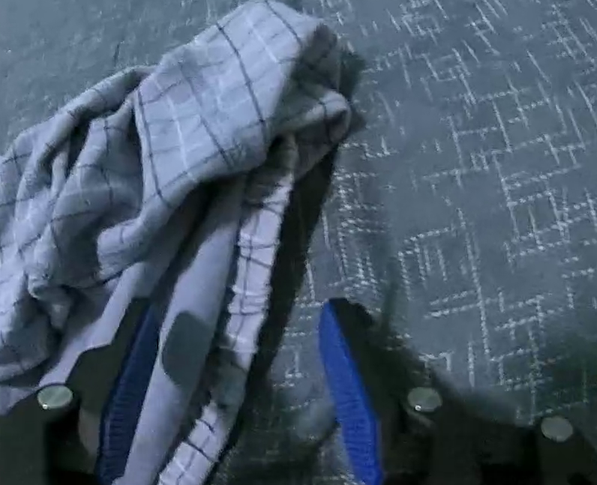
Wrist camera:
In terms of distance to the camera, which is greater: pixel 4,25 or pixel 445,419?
I think pixel 4,25.
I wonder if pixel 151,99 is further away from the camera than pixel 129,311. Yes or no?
Yes.
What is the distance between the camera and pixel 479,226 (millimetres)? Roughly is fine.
Looks like 116mm.
